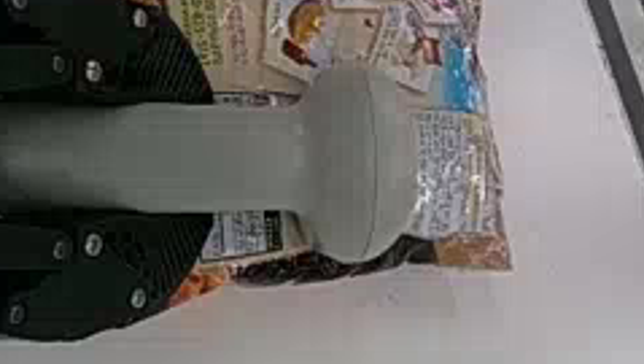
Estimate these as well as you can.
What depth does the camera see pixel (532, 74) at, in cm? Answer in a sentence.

Along the camera's viewing axis, pixel (532, 74) is 46.9 cm out.

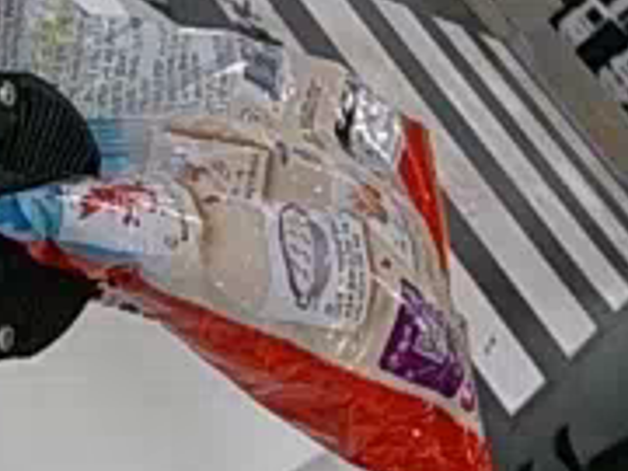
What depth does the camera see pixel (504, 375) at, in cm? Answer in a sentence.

Along the camera's viewing axis, pixel (504, 375) is 252.0 cm out.

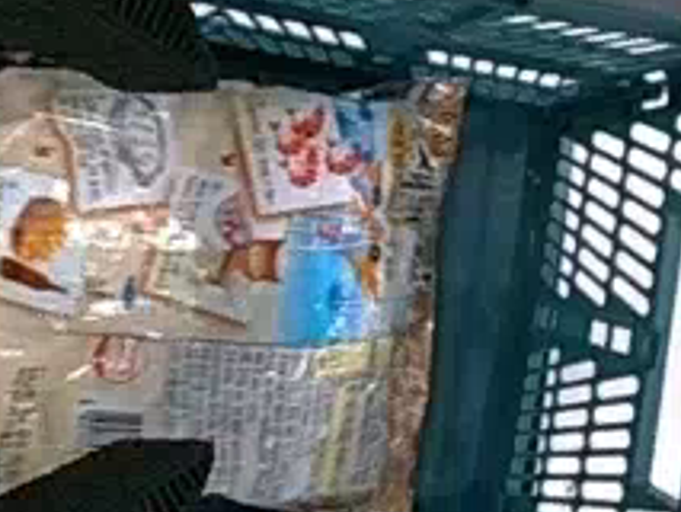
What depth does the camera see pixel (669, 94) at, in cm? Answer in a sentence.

Along the camera's viewing axis, pixel (669, 94) is 21.9 cm out.

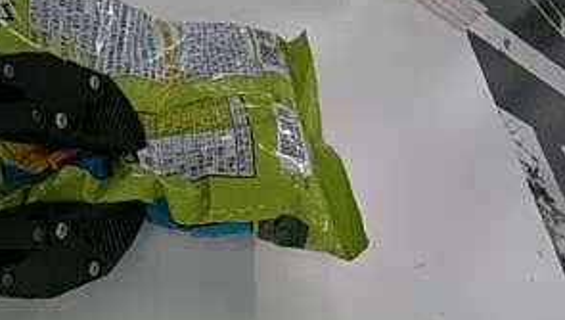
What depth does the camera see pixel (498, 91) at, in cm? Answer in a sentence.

Along the camera's viewing axis, pixel (498, 91) is 290.6 cm out.

